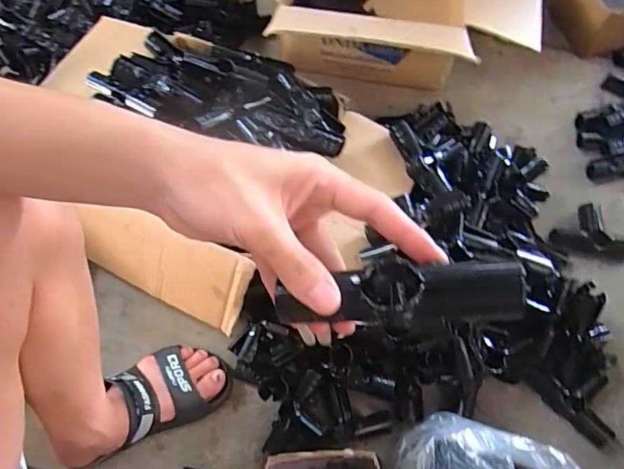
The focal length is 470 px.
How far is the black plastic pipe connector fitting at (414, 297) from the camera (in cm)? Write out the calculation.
Edges: (275, 292), (525, 292)
Real size ≈ 13.7 cm
Size in pixels = 525 − 275 = 250 px
Distance = focal length × real size / size in pixels = 470 × 13.7 / 250 = 25.8 cm
